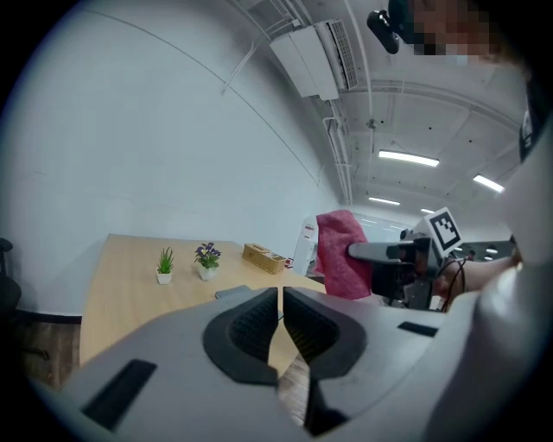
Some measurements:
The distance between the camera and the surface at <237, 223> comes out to 4.5 ft.
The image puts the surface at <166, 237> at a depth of 2.7 ft.
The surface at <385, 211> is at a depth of 14.1 ft.
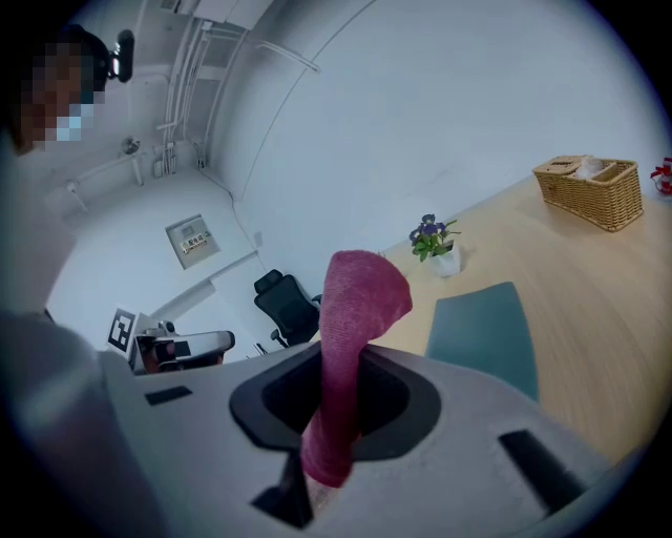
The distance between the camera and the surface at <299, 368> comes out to 0.2 ft.
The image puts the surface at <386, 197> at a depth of 3.1 ft.
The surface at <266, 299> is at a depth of 5.7 ft.
